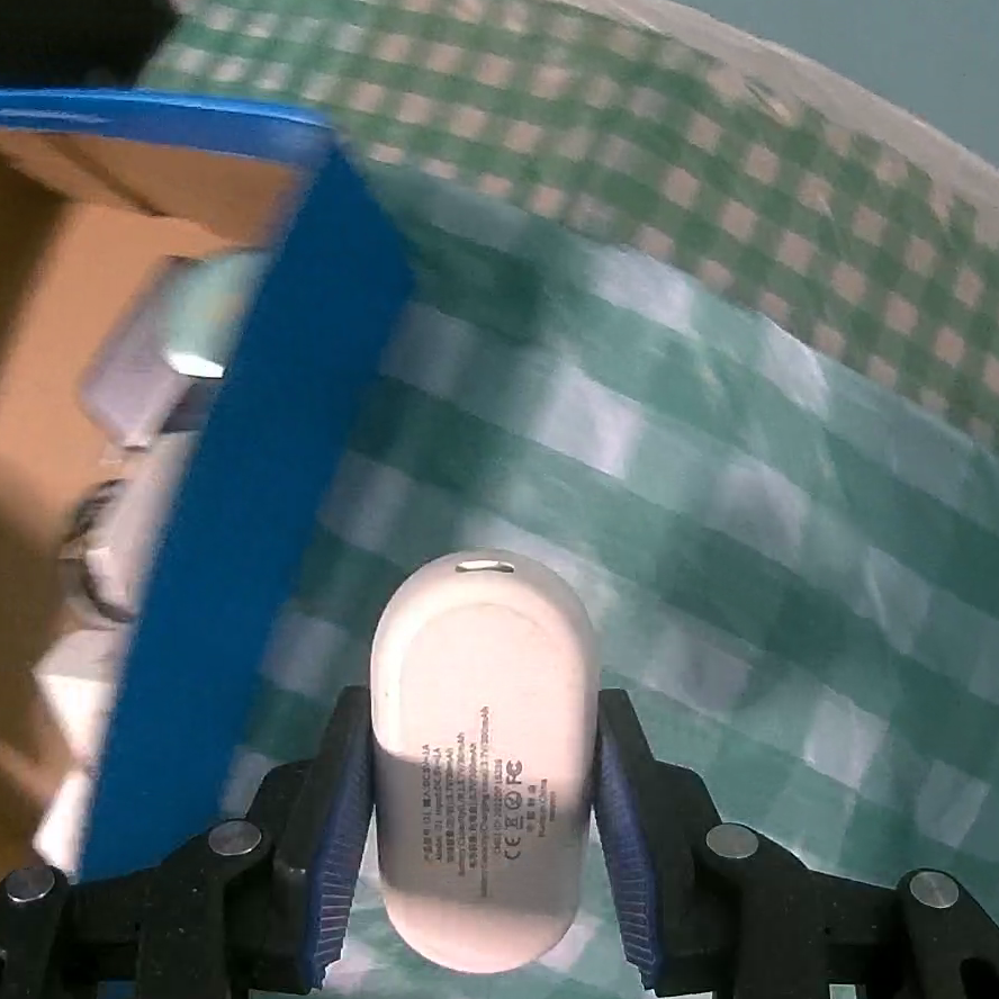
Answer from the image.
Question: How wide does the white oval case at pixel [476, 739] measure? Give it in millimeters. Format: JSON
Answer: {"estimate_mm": 33}

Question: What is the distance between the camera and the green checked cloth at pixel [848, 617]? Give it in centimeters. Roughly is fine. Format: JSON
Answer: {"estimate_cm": 23}

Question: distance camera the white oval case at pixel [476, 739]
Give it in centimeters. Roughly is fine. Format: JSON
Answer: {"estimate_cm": 10}

